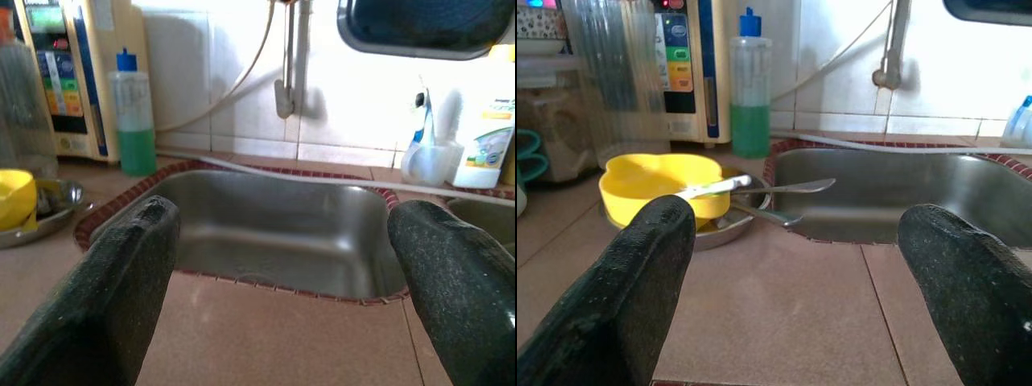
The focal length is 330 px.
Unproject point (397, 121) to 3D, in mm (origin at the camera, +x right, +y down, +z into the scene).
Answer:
(266, -127, 604)

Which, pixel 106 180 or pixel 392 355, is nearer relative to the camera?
pixel 392 355

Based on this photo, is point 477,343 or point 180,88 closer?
point 477,343

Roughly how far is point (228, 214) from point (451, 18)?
1.643 feet

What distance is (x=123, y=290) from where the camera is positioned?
0.06 meters

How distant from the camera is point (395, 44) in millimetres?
531

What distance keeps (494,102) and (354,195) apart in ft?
0.84

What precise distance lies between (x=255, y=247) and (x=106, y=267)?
57.9 cm

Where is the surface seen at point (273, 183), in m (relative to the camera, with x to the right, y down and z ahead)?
(0.029, -0.008, 0.604)

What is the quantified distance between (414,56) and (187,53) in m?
0.43

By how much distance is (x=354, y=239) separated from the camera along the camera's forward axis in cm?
58.2

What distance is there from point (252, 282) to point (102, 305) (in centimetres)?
26.4

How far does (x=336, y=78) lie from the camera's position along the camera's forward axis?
600 mm

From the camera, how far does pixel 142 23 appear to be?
1.973 feet

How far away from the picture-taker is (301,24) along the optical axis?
0.58 m

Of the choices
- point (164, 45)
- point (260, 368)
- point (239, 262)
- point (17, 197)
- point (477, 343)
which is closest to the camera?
point (477, 343)

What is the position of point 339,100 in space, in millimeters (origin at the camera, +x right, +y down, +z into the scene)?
(158, -168, 612)

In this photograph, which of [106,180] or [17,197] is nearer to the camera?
[17,197]

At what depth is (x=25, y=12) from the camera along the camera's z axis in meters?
0.49

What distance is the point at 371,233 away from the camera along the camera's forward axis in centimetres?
53.6

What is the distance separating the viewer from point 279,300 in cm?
28.7

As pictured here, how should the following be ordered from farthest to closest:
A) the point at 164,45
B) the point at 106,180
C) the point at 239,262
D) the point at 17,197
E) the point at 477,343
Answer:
the point at 164,45 > the point at 239,262 > the point at 106,180 > the point at 17,197 > the point at 477,343

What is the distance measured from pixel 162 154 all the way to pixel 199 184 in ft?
0.37
